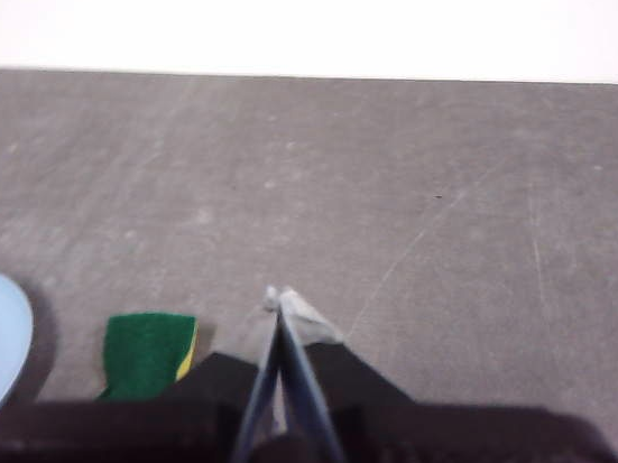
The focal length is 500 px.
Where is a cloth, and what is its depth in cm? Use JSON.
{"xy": [149, 355], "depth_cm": 35.7}
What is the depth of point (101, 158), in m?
0.612
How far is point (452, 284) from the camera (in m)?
0.450
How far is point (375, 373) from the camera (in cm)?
9.0
